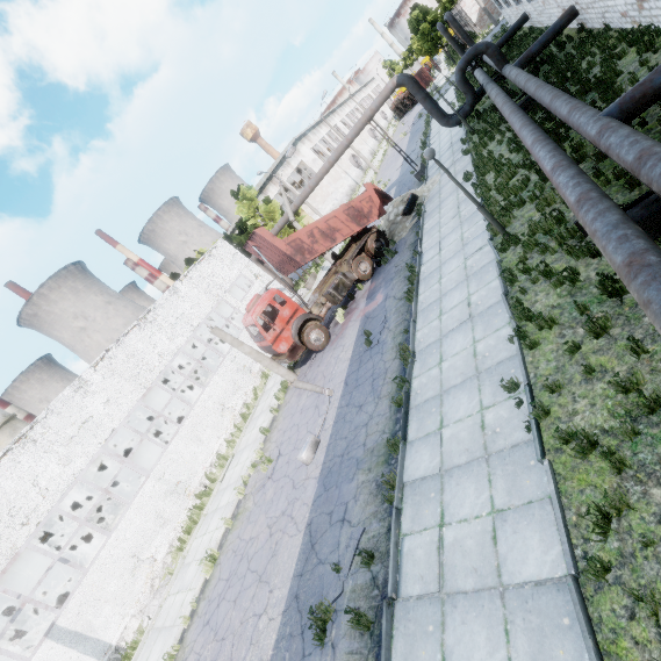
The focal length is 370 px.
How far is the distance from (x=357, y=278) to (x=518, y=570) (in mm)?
14724

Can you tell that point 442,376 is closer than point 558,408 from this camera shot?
No

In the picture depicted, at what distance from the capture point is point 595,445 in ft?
16.7

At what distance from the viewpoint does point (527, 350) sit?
7247mm

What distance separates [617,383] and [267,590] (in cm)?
894

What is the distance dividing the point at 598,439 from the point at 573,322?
2.44 metres

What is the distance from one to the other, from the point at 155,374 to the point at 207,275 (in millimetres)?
8572

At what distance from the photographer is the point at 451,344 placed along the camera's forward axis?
31.1 ft

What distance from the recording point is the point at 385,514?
7678 mm

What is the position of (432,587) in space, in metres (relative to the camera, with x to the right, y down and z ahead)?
(1.58, 3.93, 5.79)

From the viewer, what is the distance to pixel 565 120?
9590mm

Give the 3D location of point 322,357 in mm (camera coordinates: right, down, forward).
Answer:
(-352, 1202, 17258)

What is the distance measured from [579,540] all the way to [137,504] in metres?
17.5

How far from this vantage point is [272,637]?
8152 millimetres

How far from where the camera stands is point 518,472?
5.84 metres

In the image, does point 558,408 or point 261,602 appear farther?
point 261,602

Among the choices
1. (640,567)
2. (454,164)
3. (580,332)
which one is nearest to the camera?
(640,567)

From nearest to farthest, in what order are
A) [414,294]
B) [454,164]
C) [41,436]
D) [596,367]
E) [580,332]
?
[596,367]
[580,332]
[414,294]
[41,436]
[454,164]

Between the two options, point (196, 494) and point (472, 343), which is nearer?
point (472, 343)

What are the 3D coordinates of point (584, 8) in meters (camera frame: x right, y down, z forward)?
(10.69, -13.52, 14.95)

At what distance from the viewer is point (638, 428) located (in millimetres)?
4841

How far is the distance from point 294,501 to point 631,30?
18.1m

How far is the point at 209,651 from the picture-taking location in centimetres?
976
